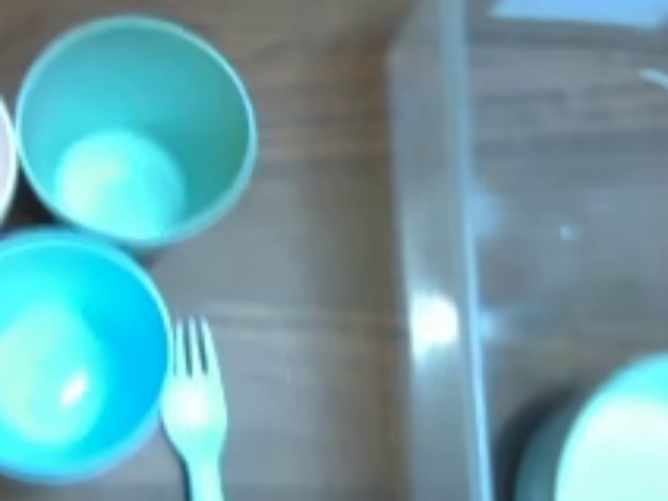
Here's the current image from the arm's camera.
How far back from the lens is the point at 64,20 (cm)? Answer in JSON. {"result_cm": 43}
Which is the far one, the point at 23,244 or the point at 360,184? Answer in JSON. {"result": "point at 360,184"}
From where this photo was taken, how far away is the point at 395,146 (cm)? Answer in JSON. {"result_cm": 46}
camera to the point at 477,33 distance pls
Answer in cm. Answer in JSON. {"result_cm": 47}
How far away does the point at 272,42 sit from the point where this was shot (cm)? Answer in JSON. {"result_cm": 45}
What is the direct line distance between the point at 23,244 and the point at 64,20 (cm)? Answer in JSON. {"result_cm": 14}
